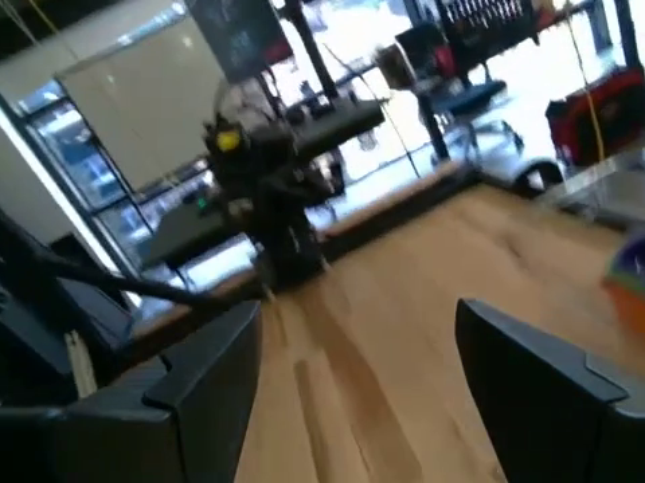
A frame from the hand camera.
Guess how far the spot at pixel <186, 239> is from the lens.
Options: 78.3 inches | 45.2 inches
45.2 inches
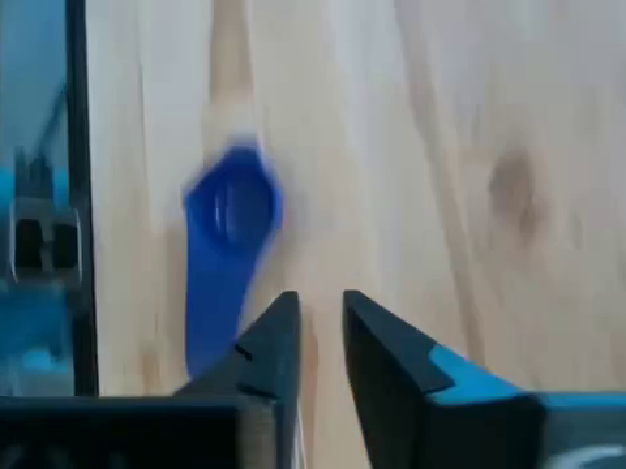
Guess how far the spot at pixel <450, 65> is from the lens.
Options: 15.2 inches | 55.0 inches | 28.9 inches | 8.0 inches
8.0 inches
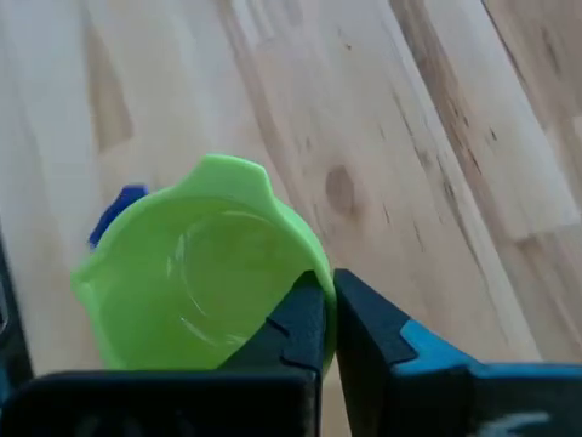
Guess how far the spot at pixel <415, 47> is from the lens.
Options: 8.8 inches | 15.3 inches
8.8 inches
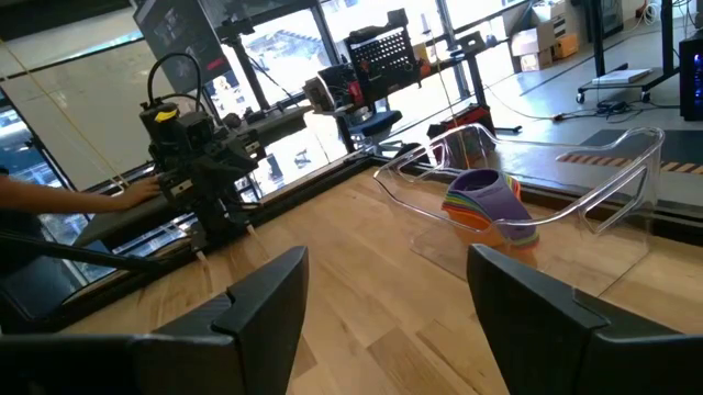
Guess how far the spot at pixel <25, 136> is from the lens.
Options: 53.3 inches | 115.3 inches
115.3 inches
